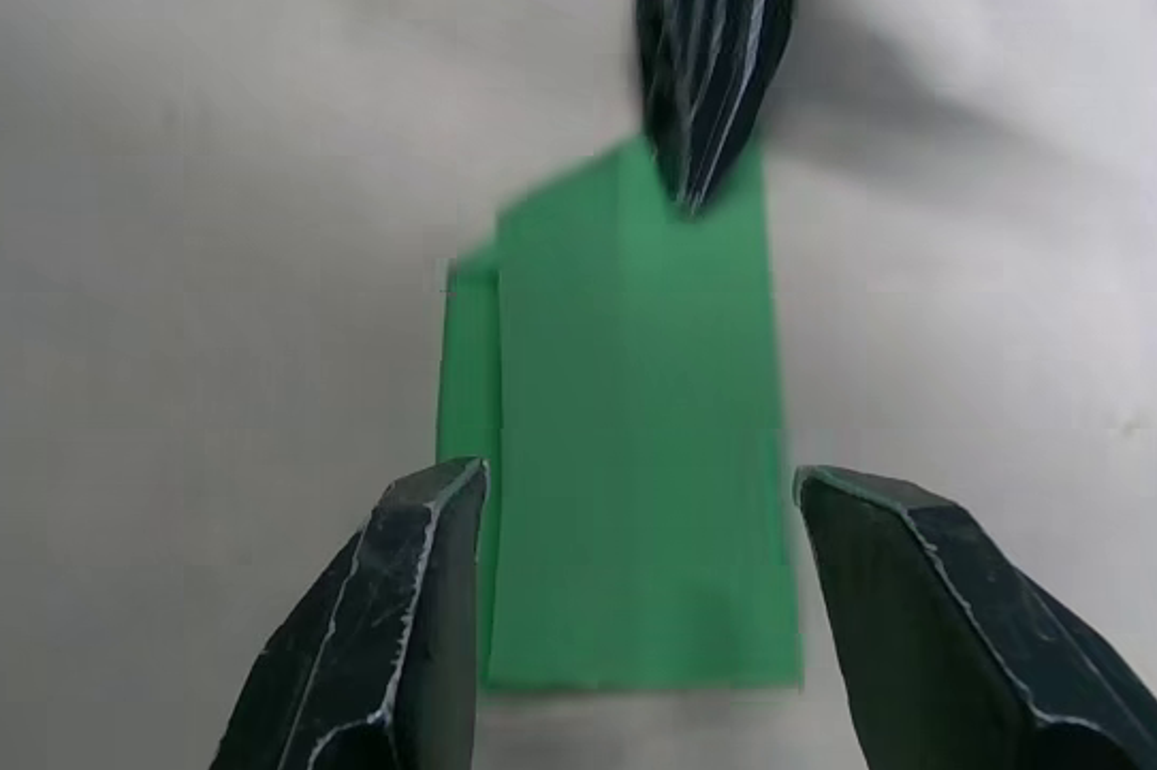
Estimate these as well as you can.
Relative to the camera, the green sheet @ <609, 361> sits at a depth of 0.158 meters.
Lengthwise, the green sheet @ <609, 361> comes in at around 0.101 meters.
